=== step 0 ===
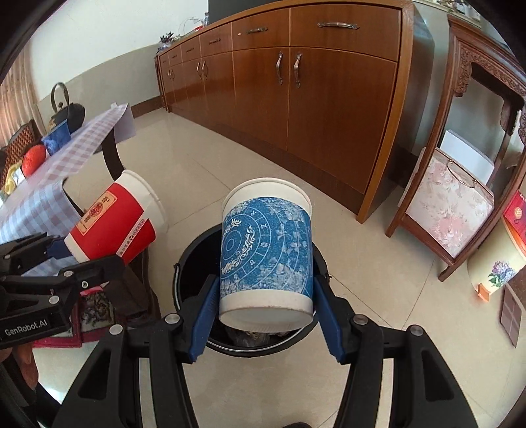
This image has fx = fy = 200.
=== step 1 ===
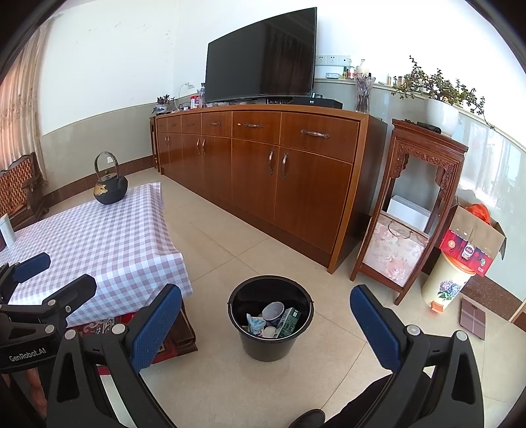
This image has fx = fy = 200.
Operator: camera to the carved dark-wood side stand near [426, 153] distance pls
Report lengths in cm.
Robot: Looks like 51.0 cm.
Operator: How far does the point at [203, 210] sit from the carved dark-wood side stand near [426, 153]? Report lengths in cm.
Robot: The distance is about 144.7 cm.
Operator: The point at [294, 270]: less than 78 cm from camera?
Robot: No.
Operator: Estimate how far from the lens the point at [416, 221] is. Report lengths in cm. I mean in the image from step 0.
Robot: Around 54.4 cm.
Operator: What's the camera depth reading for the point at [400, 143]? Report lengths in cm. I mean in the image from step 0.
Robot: Close to 49.6 cm.
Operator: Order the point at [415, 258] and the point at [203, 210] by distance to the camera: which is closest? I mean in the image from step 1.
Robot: The point at [415, 258] is nearer.
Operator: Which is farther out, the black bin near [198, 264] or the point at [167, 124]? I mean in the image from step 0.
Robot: Farther: the point at [167, 124]
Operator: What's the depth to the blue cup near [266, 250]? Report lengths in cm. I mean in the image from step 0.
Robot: Estimated at 10.2 cm.
